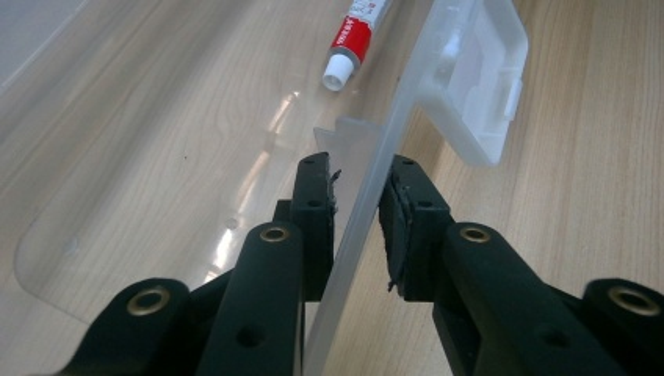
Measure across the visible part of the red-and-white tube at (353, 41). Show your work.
Real size ≈ 1.9 cm
Edges: (337, 33), (366, 48)
Size in the image = √((366 - 337)² + (48 - 33)²) = 33 px
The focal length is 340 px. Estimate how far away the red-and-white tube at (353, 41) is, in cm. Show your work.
Depth = focal length · real size / size in the image = 340 · 1.9 / 33 = 19.6 cm
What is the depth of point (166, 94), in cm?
21.8
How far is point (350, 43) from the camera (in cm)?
19.8
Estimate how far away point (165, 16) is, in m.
0.247
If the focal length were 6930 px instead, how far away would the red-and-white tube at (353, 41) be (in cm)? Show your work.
Depth = focal length · real size / size in the image = 6930 · 1.9 / 33 = 399.0 cm
